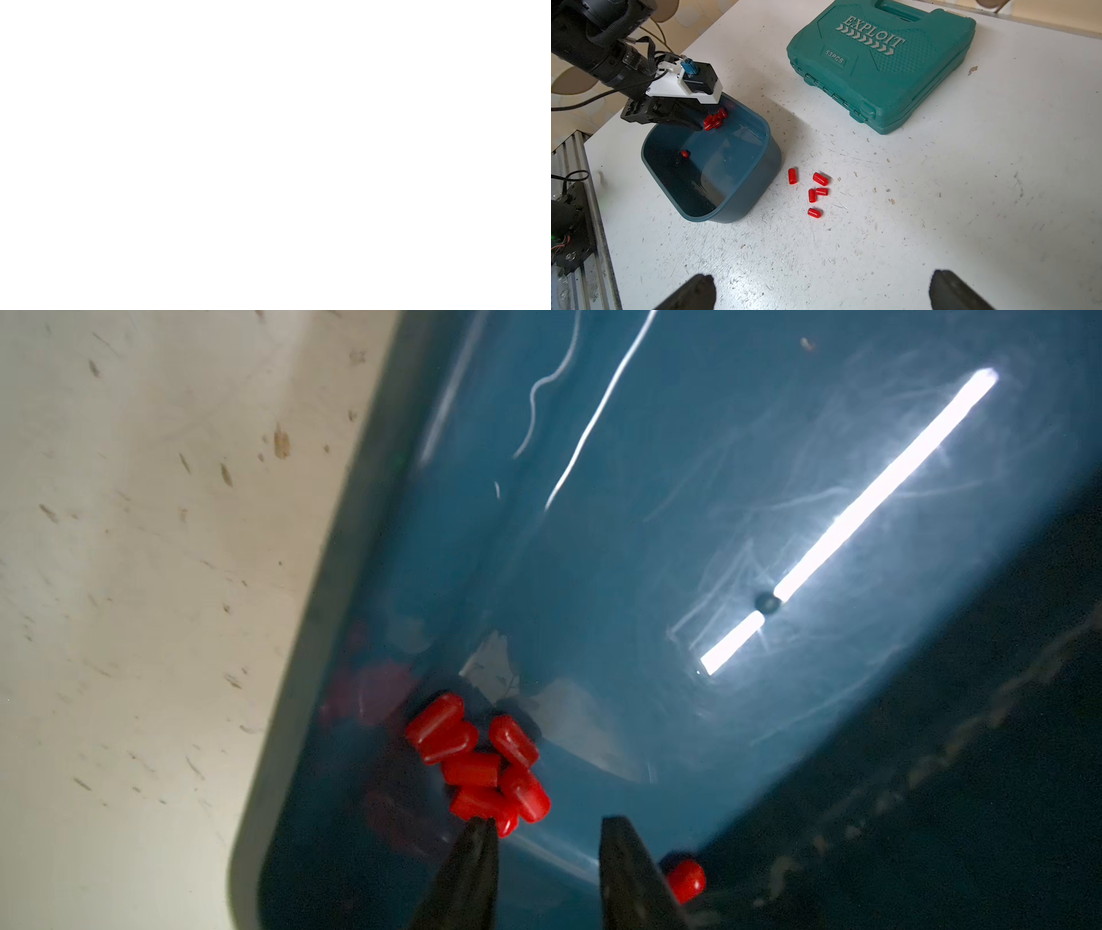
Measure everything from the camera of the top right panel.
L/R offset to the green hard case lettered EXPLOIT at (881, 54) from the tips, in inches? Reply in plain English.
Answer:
Taken left-right from the claw, the green hard case lettered EXPLOIT at (881, 54) is located 3.5 inches right.
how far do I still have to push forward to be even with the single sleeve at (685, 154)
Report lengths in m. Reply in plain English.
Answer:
Ignoring sideways offset, the single sleeve at (685, 154) is ahead of the fingertips along the approach axis by 0.329 meters.
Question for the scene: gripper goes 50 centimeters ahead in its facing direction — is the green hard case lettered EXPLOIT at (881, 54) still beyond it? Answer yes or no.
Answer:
No.
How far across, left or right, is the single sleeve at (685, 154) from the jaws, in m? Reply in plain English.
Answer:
Centering the tool tip on the single sleeve at (685, 154) calls for a sideways translation of 0.257 meters left.
